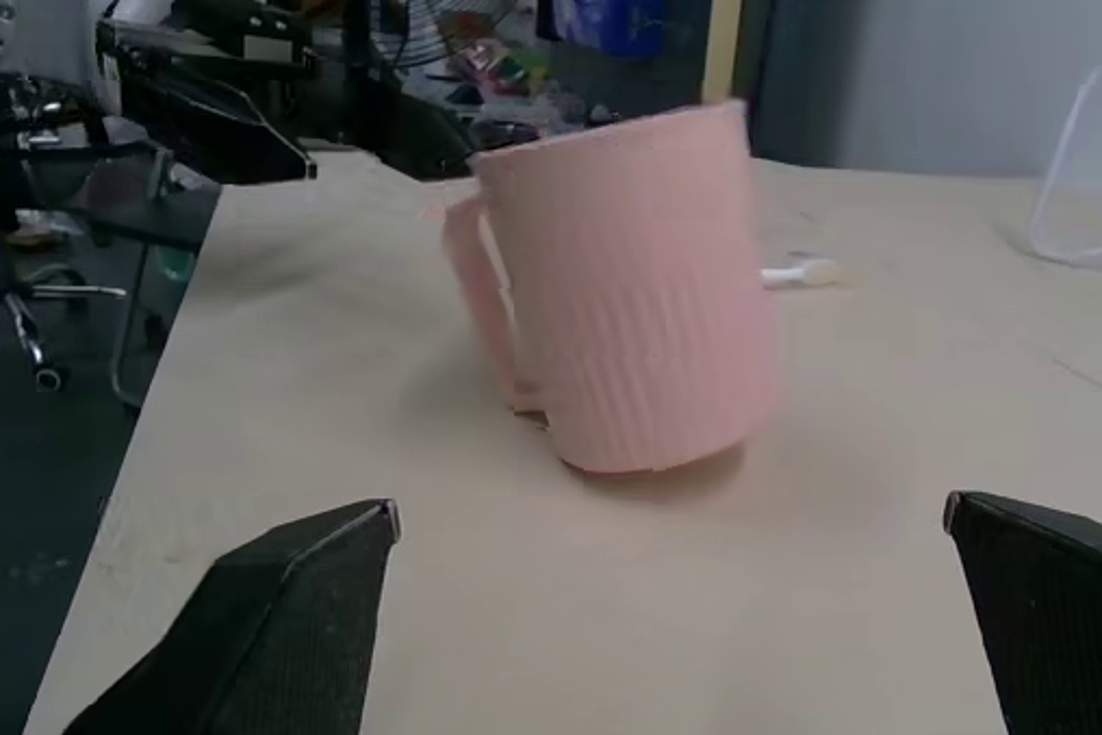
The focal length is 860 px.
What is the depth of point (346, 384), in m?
0.31
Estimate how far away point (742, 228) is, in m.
0.25
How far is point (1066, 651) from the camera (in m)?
0.08
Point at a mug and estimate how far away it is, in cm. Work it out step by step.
Position in the image: (636, 332)
Edge pixels: (587, 134), (635, 471)
Size in pixels = sqrt((635 - 587)^2 + (471 - 134)^2) = 340 px
Real size: about 9.6 cm
Depth = focal length * real size / size in pixels = 860 * 9.6 / 340 = 24.3 cm
